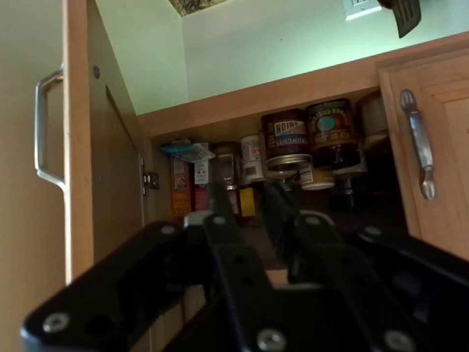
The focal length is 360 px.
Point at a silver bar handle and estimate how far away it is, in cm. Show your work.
Location: (408, 98)
Endpoints: (407, 89), (432, 198)
Span in pixels = sqrt((432 - 407)**2 + (198 - 89)**2) = 112 px
True span ~ 12.6 cm
Depth = focal length * true span / span in pixels = 360 * 12.6 / 112 = 40.5 cm
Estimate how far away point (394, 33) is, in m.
0.743
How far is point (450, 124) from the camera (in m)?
0.397
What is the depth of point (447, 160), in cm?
39.2
